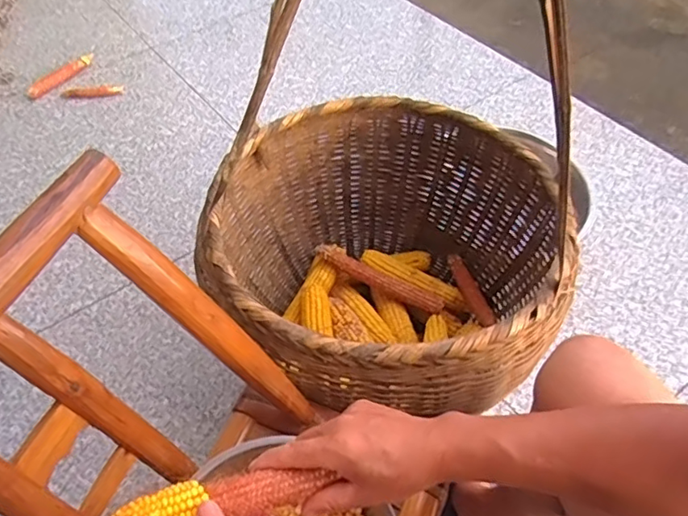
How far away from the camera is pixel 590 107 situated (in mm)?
1514

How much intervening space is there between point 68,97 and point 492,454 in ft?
5.09

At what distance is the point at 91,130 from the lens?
146.7cm

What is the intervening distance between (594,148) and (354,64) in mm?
704

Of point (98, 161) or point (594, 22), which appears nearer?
point (98, 161)

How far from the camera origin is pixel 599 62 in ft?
6.00

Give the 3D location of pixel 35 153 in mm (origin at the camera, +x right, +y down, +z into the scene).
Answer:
(-790, -267, 1409)

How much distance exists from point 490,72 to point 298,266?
0.92m

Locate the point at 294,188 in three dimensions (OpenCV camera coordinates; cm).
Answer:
(-9.2, -13.0, 104.9)

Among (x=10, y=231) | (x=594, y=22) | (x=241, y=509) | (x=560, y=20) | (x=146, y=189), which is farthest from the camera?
(x=594, y=22)

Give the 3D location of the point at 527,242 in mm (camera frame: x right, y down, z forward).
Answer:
(307, -26, 956)

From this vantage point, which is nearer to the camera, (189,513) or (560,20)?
(189,513)

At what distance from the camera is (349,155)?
105.4 centimetres

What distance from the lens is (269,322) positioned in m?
0.65

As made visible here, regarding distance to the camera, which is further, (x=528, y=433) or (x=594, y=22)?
(x=594, y=22)

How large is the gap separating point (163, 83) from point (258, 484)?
1405mm

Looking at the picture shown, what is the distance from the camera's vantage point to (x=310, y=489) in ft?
1.55

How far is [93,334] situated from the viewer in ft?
3.54

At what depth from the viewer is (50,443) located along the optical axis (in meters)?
0.44

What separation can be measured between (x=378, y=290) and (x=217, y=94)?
847 mm

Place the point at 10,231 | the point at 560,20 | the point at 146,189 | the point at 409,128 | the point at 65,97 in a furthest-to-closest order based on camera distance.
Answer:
the point at 65,97 > the point at 146,189 > the point at 409,128 > the point at 560,20 > the point at 10,231

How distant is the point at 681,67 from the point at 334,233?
1.37 m

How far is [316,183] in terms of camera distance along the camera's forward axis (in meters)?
1.06
